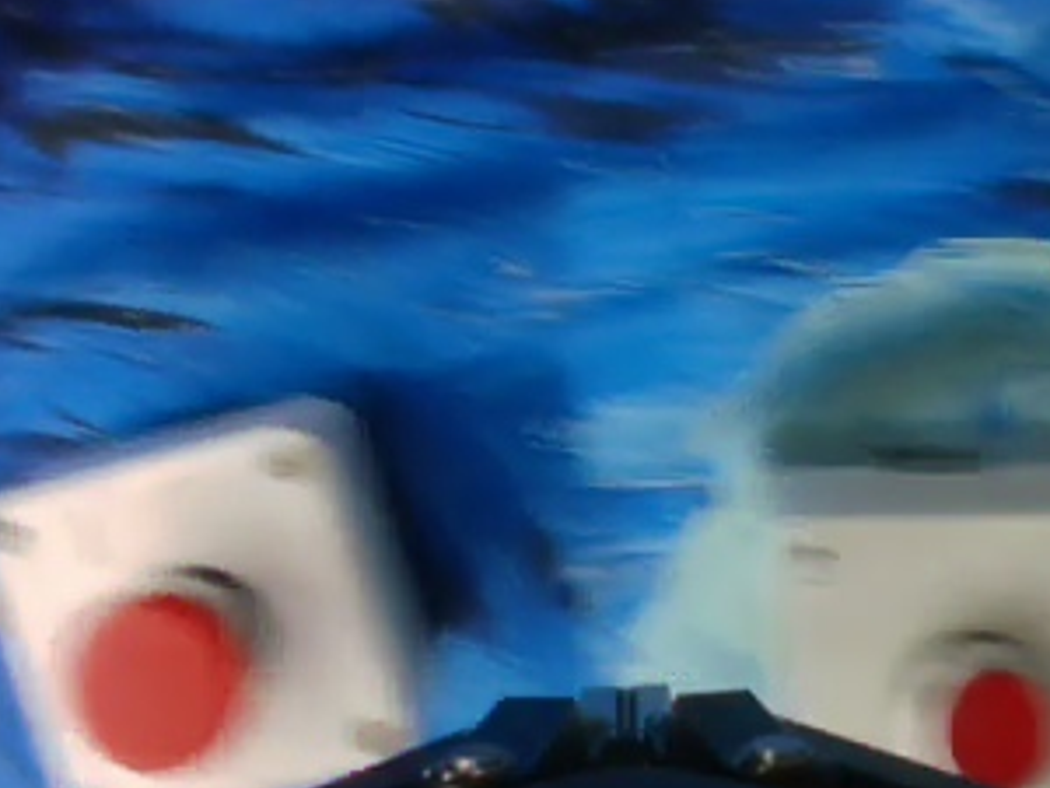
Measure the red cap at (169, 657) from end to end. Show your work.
Actual size ≈ 3.4 cm
Edge pixels: (117, 762), (199, 599)
Size in the image = √((199 − 117)² + (762 − 599)²) = 182 px
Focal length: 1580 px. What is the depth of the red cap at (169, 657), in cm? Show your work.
Distance from the camera = focal length × actual size ÷ size in the image = 1580 × 3.4 ÷ 182 = 29.5 cm
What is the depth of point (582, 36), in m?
0.369
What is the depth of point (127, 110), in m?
0.372
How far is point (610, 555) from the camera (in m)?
0.386
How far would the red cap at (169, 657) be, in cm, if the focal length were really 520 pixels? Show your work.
Distance from the camera = focal length × actual size ÷ size in the image = 520 × 3.4 ÷ 182 = 9.7 cm
